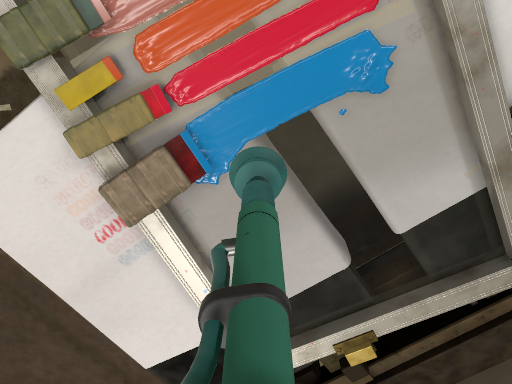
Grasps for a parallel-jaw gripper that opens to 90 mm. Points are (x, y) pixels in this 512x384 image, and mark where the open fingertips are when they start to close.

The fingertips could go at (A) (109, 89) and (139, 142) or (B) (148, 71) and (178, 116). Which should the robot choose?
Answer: A

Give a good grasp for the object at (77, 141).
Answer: [[109, 93], [136, 139]]

